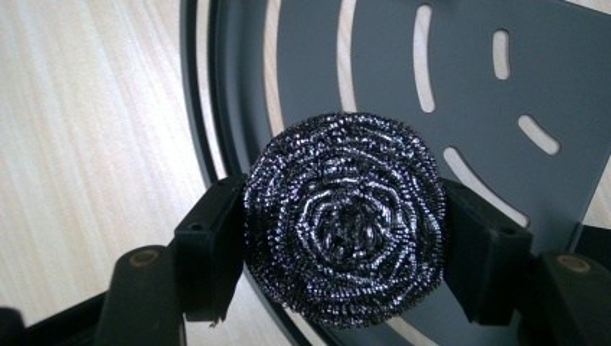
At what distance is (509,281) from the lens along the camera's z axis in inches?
2.52

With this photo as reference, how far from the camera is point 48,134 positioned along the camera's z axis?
7.29 inches

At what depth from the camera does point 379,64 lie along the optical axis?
0.167 meters

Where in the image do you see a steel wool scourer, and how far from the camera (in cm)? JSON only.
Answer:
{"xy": [345, 229], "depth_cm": 6.6}

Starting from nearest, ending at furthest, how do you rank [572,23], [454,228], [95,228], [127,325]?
[127,325] < [454,228] < [572,23] < [95,228]

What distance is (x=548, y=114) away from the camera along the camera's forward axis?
0.521ft

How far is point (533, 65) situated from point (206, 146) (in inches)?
7.01

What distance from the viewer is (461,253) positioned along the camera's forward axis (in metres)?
0.073

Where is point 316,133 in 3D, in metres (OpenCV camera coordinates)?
(0.003, -0.009, 0.070)

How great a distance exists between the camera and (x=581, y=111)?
15.7 centimetres

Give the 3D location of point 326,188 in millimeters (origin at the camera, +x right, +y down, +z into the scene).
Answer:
(5, 3, 68)

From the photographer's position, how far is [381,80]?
167 millimetres

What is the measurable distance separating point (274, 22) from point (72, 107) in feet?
0.423

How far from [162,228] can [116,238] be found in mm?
29

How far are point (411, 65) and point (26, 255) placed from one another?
24.8 centimetres

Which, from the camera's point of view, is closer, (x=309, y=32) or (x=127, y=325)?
(x=127, y=325)

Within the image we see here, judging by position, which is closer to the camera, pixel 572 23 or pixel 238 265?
pixel 238 265

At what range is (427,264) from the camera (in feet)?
0.222
